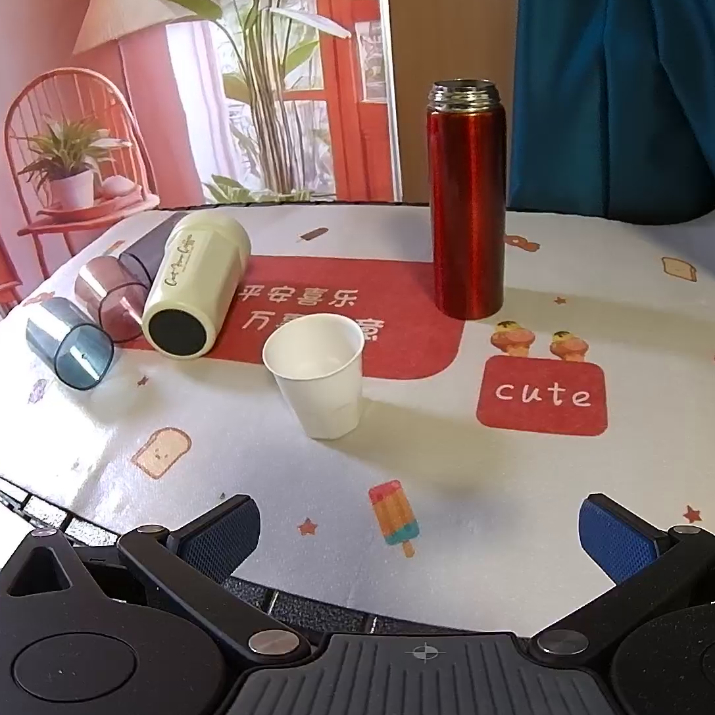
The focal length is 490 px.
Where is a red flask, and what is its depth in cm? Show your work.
Pixel: (468, 198)
Edges: (430, 201), (506, 198)
Span in the image = √((506 - 430)² + (201 - 198)²) = 76 px
True span ≈ 5.9 cm
Depth = focal length · true span / span in the image = 490 · 5.9 / 76 = 38.0 cm
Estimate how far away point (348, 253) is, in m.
0.526
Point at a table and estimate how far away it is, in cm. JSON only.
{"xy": [673, 483], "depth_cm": 28.5}
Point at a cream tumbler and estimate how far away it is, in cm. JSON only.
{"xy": [196, 283], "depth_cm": 37.8}
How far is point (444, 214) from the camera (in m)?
0.373
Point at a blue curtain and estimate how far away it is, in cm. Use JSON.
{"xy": [673, 53], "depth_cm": 34.3}
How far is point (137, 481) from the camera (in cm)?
31.0
